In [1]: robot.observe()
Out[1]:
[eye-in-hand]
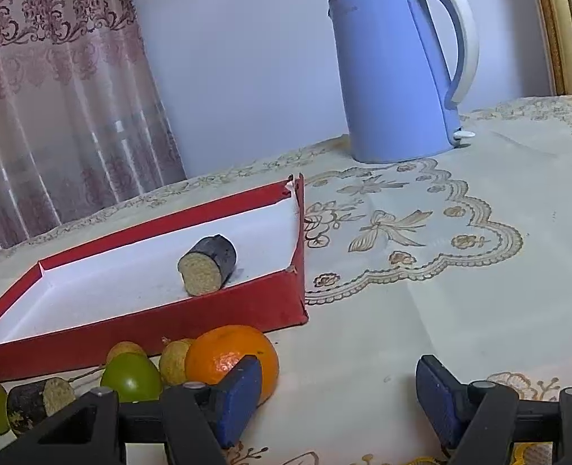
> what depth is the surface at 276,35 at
Around 114.0 cm
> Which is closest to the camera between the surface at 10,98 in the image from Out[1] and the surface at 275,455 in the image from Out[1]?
The surface at 275,455 in the image from Out[1]
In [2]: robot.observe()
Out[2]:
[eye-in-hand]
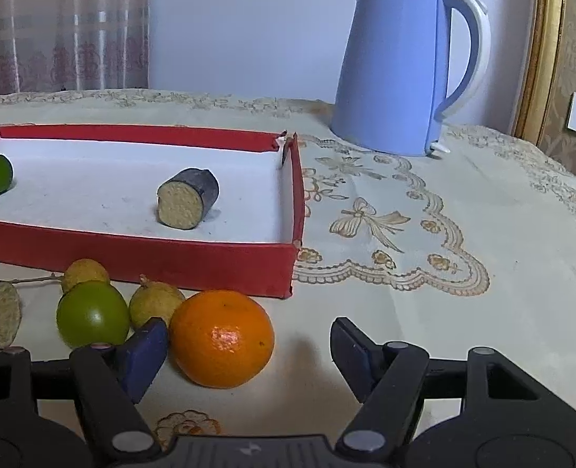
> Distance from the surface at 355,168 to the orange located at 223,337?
Around 30.0 cm
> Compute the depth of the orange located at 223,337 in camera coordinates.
Around 14.6 cm
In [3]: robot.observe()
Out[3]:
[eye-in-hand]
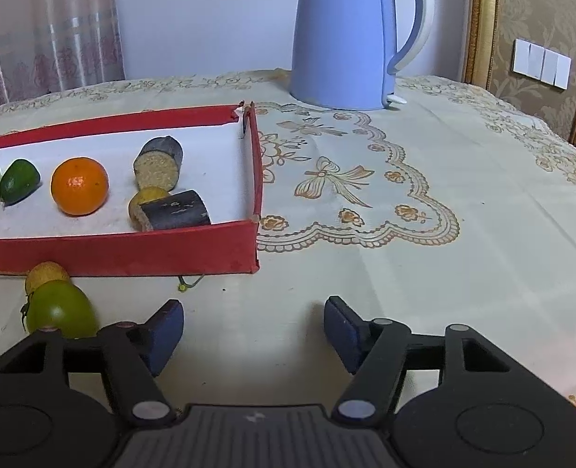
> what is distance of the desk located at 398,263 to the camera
Around 20.2 cm
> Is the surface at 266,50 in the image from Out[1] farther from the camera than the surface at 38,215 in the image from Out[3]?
Yes
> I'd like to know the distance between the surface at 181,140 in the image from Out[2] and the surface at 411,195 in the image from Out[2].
Around 22.4 cm
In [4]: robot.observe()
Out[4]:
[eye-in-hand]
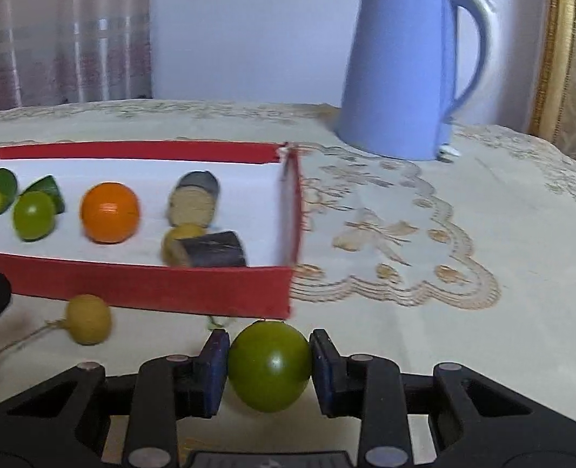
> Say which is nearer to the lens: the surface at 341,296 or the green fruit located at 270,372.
The green fruit located at 270,372
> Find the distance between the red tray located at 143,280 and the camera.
Around 19.7 cm
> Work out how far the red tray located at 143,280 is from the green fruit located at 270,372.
Around 10.1 cm
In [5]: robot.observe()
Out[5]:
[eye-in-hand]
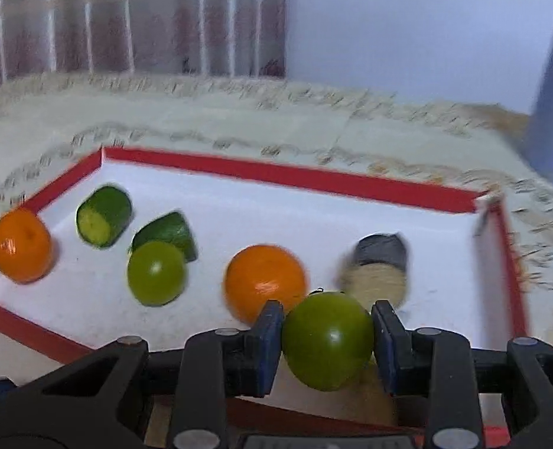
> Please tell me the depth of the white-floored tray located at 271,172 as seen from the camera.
Around 32.2 cm
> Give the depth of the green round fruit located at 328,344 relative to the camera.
Around 12.6 cm
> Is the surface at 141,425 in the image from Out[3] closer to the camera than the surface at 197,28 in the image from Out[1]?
Yes
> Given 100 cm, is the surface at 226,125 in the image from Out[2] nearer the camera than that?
Yes
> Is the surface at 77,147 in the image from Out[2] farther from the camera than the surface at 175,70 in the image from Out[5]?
No
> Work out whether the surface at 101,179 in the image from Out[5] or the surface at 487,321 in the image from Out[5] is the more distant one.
The surface at 101,179 in the image from Out[5]
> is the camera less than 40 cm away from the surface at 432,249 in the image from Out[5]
Yes
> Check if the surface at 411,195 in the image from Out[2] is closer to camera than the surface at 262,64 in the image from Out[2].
Yes
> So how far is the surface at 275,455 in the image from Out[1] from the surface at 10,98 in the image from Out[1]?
Around 121.7 cm
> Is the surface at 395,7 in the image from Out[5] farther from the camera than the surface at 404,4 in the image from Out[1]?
Yes
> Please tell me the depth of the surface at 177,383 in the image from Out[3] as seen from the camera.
Around 13.3 cm
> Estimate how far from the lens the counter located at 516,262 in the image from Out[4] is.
Around 28.7 cm
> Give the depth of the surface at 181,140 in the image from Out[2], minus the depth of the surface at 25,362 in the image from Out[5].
15.0 cm
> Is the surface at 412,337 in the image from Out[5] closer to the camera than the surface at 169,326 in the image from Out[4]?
Yes
